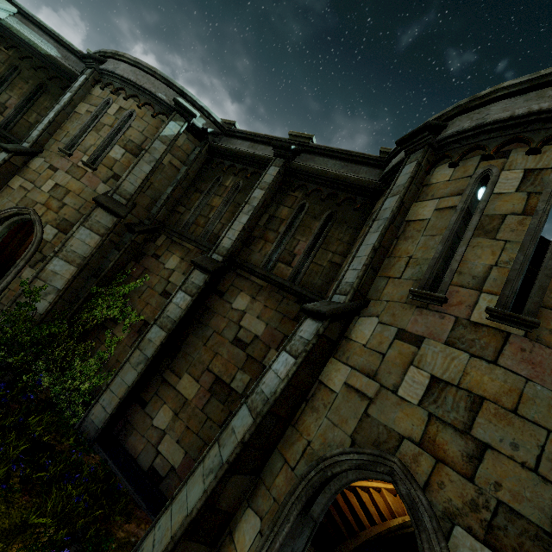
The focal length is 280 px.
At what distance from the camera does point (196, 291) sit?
7.71 m

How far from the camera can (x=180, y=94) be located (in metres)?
9.91

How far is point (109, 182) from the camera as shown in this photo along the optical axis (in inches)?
375

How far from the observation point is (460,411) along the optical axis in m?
3.27

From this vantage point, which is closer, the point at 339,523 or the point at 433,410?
the point at 433,410

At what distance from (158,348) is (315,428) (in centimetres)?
473

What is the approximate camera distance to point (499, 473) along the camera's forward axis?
287cm

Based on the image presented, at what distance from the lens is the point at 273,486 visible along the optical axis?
417 cm

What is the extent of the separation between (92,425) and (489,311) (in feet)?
28.2

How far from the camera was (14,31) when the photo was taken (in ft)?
34.7

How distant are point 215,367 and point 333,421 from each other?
3.87 meters

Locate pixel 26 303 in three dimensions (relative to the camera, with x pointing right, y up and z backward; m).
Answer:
(-7.15, -0.78, -7.90)

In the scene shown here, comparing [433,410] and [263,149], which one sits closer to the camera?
[433,410]

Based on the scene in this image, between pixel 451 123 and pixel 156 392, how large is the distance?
30.4ft

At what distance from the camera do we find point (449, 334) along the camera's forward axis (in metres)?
3.78

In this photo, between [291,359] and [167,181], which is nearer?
[291,359]

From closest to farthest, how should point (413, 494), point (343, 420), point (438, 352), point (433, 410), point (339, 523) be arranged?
point (413, 494) → point (433, 410) → point (438, 352) → point (343, 420) → point (339, 523)

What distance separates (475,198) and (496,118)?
4.74 ft

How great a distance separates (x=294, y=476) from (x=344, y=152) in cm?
822

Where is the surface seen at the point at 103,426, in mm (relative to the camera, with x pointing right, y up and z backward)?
(-4197, -3653, -6699)

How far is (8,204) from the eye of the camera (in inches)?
355

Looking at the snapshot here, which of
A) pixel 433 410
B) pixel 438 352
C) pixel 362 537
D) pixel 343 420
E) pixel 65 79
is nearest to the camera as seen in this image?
pixel 433 410

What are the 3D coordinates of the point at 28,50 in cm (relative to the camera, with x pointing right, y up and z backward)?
(-979, 891, -1090)
